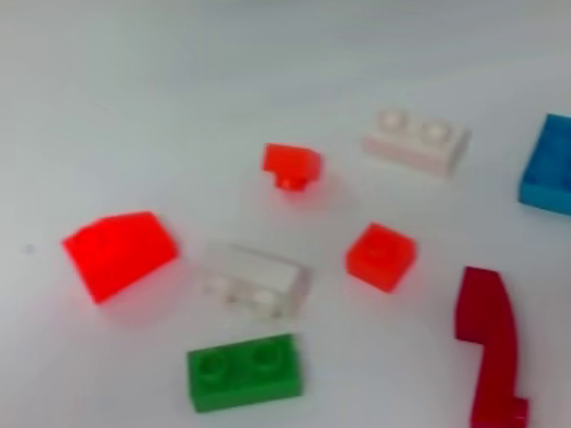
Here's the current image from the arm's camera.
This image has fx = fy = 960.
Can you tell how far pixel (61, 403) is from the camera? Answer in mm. I'd say 286 mm.
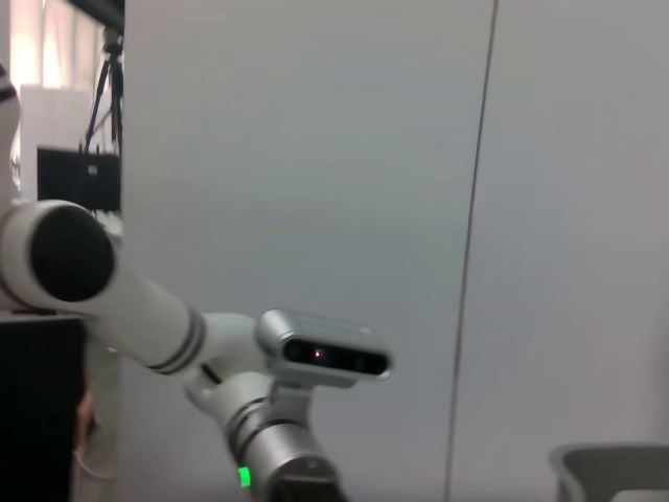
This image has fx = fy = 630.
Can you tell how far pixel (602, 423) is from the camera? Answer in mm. I'd say 740 mm.
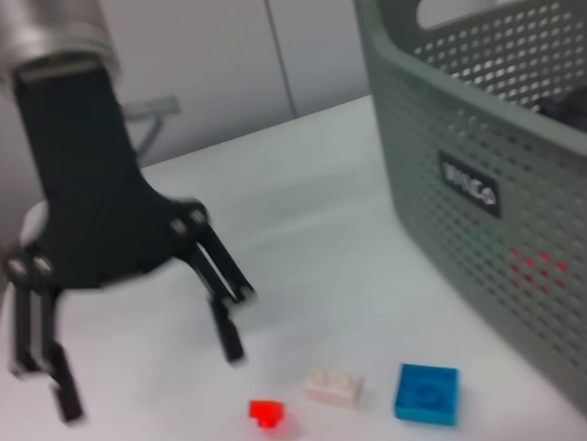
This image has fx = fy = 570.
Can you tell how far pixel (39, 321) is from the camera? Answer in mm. I'd say 283 mm.
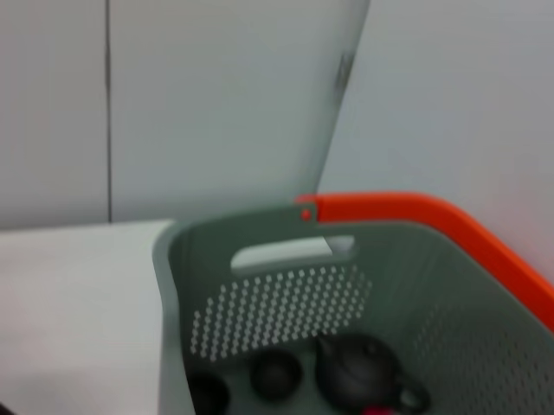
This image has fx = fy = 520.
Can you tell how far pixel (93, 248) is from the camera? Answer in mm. I'd say 576 mm.
